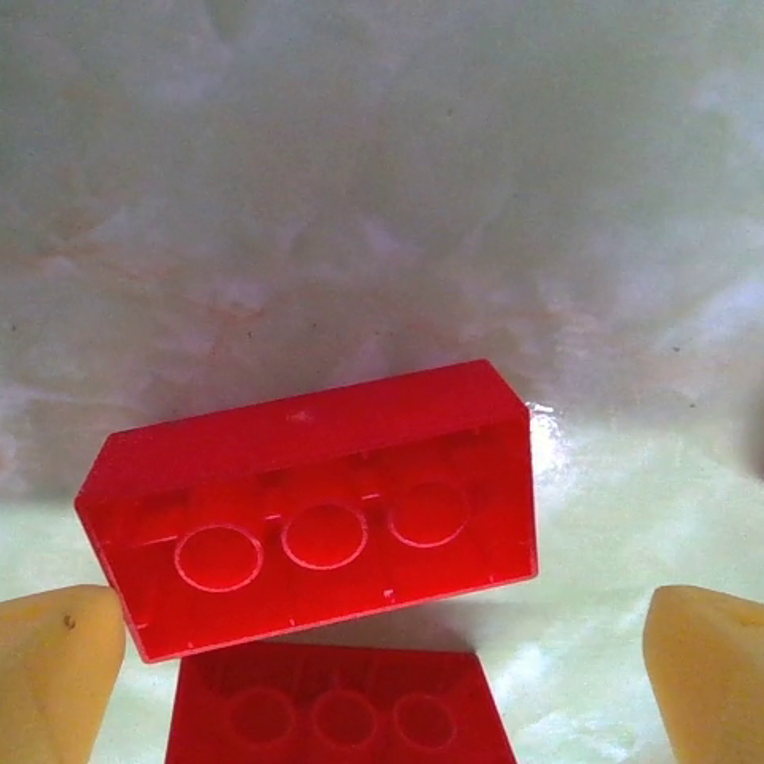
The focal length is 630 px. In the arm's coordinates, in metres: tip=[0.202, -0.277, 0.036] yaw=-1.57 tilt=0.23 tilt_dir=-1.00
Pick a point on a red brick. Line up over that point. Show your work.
Red brick: at (312, 510)
Where the gripper would land: (374, 551)
Gap right in the image: about -0.009 m
Gap up in the image: about 0.008 m
Image right, in the arm's axes = (cos(yaw), sin(yaw)) = (cos(-1.57), sin(-1.57)) = (0.001, -1.000)
Image up, in the arm's axes = (-sin(yaw), cos(yaw)) = (1.000, 0.001)
Move = gap right * image right + gap up * image up = -0.009 * (0.001, -1.000) + 0.008 * (1.000, 0.001) = (0.008, 0.009) m
Target = tip + move = (0.202, -0.277) + (0.008, 0.009) = (0.210, -0.268) m
Length of the move = sqrt(0.008^2 + 0.009^2) = 0.012 m
Lined up to begin with (within 0.02 m)? 0.012 < 0.02, so yes
